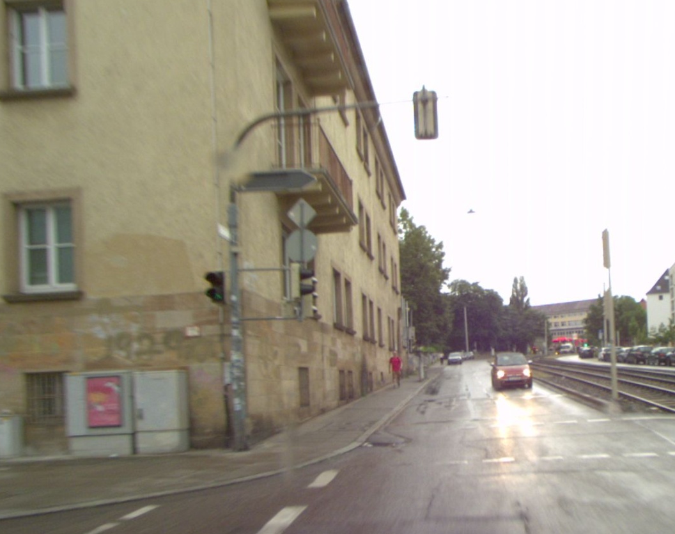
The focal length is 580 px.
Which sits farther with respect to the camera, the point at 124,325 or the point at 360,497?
the point at 124,325

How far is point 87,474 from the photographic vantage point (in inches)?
387

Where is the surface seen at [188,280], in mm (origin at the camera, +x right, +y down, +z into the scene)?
(-2458, 321, 11478)

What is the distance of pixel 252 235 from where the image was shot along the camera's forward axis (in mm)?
11971

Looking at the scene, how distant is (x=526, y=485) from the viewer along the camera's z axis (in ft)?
23.6

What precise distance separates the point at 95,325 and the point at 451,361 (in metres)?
66.1

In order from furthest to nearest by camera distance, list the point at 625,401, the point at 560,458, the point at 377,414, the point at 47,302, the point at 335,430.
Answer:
the point at 625,401
the point at 377,414
the point at 335,430
the point at 47,302
the point at 560,458

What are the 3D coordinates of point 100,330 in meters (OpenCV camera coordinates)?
(-4.04, 1.24, 11.80)

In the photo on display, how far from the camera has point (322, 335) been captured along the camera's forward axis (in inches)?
652

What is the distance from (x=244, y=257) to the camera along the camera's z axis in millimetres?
11402

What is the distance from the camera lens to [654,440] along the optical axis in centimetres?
976

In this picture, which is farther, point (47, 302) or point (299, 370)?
point (299, 370)

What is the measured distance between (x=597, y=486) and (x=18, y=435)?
1031 centimetres

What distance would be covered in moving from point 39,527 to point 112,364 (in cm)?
512

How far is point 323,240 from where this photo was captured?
17.6m

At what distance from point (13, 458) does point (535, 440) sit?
9.61 metres

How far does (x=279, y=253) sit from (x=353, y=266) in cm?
874

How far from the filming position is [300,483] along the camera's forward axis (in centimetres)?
809

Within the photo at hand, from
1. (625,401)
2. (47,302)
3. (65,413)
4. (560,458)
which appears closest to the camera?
(560,458)

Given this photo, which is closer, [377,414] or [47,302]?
[47,302]

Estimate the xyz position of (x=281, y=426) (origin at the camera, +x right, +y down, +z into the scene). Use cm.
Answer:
(-107, 336, 1249)

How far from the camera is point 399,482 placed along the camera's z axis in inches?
301

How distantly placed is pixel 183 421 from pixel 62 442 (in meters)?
2.43
